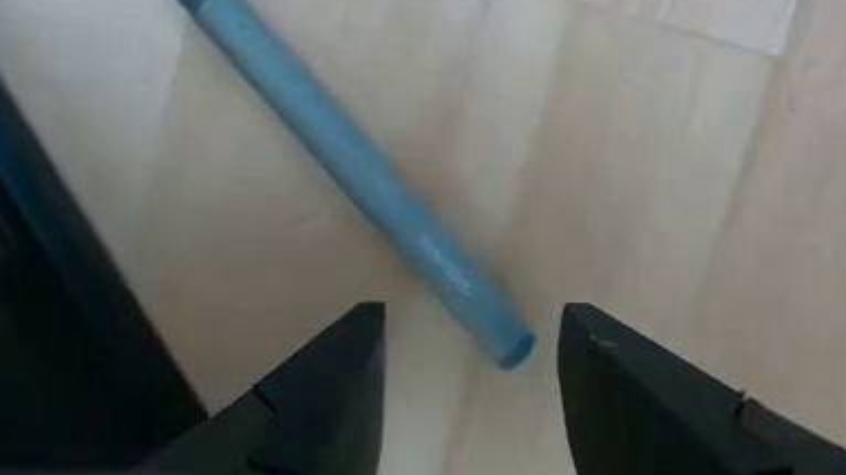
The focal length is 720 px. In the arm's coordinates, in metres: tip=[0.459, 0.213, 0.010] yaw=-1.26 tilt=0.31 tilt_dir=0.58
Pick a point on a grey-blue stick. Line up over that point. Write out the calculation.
Grey-blue stick: at (341, 151)
Going straight down, the gripper lands at: (479, 328)
Error right in the picture ≈ -0.021 m
Error up in the picture ≈ 0.029 m
Picture right, in the arm's axes = (cos(yaw), sin(yaw)) = (cos(-1.26), sin(-1.26)) = (0.306, -0.952)
Picture up, in the arm's axes = (-sin(yaw), cos(yaw)) = (0.952, 0.306)
Move = error right × picture right + error up × picture up = -0.021 × (0.306, -0.952) + 0.029 × (0.952, 0.306) = (0.021, 0.029) m
Goal = tip + move = (0.459, 0.213) + (0.021, 0.029) = (0.480, 0.242) m
Length of the move = √(0.021² + 0.029²) = 0.036 m
Lined up before moving (within 0.02 m)? 0.036 ≥ 0.02, so no
